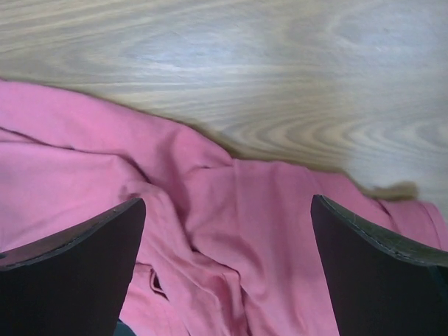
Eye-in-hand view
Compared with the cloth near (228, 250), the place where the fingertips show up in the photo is higher.
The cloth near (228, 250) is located 0.093 metres from the end effector's fingertips.
